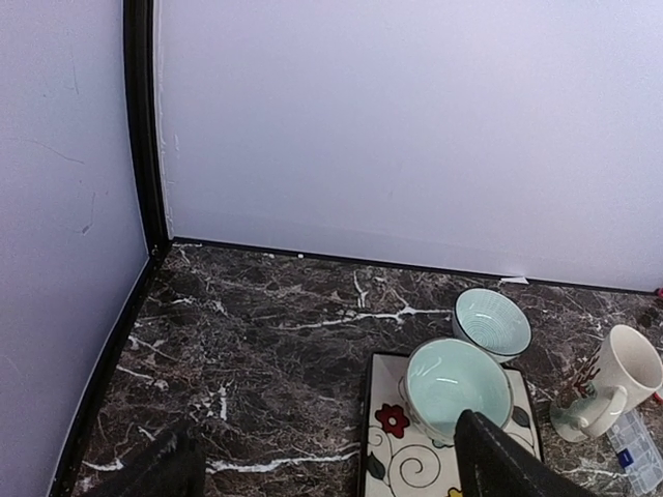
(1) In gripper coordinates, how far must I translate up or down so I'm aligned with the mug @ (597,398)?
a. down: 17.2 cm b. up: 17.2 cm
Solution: a.
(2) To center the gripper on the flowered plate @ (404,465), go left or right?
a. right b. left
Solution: a.
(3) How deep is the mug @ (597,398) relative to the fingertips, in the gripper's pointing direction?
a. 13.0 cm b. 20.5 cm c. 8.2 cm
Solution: a.
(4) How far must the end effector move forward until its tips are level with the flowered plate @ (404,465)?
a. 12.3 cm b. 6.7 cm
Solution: a.
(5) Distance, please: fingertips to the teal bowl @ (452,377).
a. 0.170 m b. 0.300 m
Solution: b.
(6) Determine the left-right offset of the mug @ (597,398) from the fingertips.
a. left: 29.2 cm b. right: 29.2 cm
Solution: b.
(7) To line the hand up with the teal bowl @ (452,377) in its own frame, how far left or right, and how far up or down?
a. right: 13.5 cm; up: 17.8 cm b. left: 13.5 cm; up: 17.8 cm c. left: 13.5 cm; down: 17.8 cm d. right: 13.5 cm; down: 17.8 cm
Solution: d.
